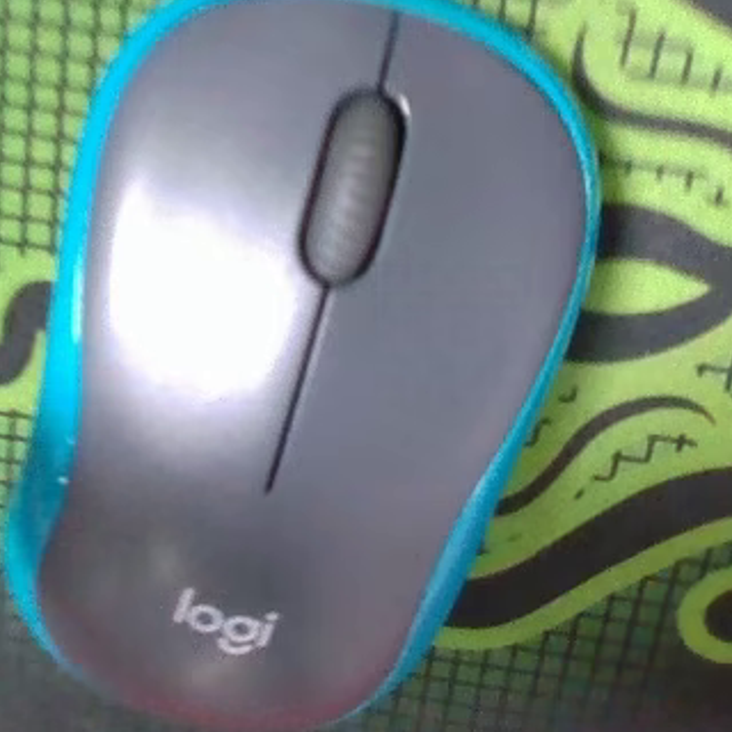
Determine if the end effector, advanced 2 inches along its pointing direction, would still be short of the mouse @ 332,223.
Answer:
no
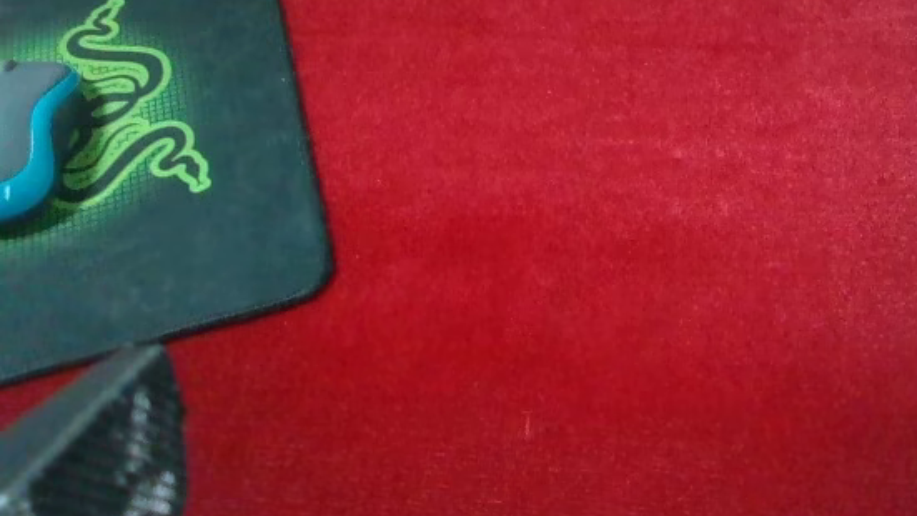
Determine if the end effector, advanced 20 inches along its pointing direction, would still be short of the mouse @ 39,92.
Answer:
no
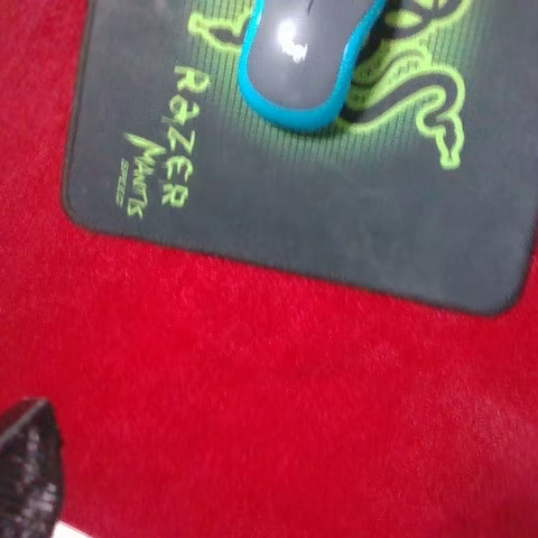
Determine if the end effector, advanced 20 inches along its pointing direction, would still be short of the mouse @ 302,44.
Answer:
no
